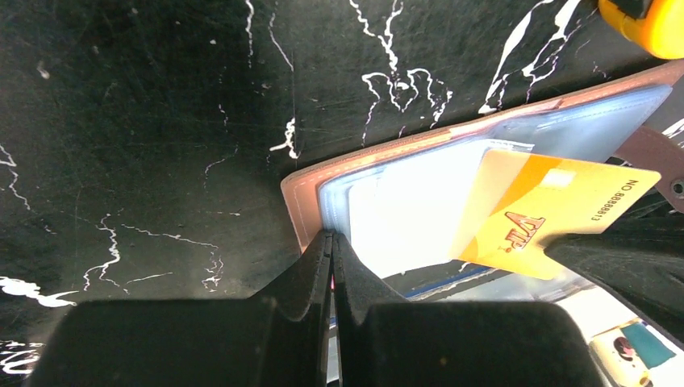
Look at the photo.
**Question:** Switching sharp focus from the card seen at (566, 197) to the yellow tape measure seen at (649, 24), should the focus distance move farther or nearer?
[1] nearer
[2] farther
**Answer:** 1

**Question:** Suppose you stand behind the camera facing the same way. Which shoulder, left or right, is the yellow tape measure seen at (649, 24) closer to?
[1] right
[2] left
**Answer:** 1

